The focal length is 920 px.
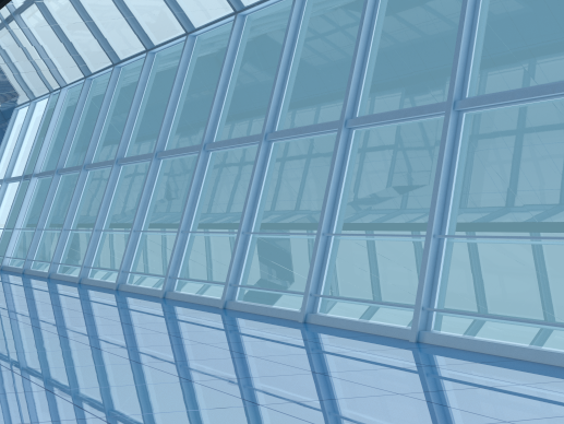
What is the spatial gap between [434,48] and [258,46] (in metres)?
11.3

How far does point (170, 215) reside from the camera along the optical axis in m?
35.5

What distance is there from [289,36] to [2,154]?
1258 centimetres

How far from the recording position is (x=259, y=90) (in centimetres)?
3996

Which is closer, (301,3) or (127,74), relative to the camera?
(301,3)

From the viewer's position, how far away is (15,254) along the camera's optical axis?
3903 cm

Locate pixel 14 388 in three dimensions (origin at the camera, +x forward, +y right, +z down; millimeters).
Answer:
(6478, -1739, 1100)

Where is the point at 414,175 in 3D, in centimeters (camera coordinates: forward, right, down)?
(4555, 615, -179)

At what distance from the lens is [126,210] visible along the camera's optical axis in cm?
3532

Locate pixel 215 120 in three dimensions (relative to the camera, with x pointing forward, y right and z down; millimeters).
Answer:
(15233, -1059, -1419)

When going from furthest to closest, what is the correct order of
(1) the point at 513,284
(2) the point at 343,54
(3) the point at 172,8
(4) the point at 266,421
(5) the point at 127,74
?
1. (1) the point at 513,284
2. (2) the point at 343,54
3. (5) the point at 127,74
4. (3) the point at 172,8
5. (4) the point at 266,421

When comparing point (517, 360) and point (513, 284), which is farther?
point (513, 284)

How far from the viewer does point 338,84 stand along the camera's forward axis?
43.2 m

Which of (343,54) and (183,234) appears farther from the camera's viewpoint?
(343,54)

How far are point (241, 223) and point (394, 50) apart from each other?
34.5m

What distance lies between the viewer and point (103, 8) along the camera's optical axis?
12436 mm

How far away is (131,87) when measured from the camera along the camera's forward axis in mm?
38600

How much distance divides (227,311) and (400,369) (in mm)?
5042

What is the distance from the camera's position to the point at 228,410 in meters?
5.91

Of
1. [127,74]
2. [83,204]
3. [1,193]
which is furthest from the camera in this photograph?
[127,74]

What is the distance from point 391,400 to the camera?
20.9 ft

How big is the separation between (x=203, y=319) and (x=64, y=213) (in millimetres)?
26599

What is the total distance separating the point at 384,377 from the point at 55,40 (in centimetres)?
950
